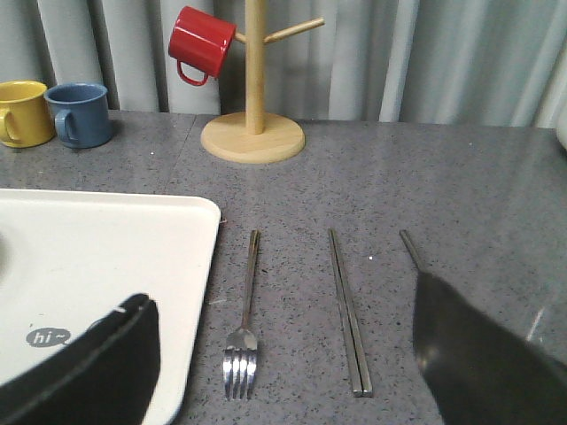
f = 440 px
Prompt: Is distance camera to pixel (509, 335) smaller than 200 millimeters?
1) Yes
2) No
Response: 1)

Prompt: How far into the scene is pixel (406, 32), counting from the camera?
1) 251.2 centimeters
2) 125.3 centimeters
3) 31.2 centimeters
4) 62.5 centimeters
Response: 4)

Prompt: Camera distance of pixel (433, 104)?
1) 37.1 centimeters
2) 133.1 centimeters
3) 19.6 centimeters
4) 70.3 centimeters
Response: 4)

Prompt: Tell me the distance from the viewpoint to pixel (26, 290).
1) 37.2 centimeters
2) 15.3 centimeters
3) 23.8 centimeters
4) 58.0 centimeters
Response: 1)

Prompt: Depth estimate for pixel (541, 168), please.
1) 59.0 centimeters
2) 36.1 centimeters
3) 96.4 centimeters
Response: 1)

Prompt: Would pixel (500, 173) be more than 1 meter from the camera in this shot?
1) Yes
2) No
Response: 2)

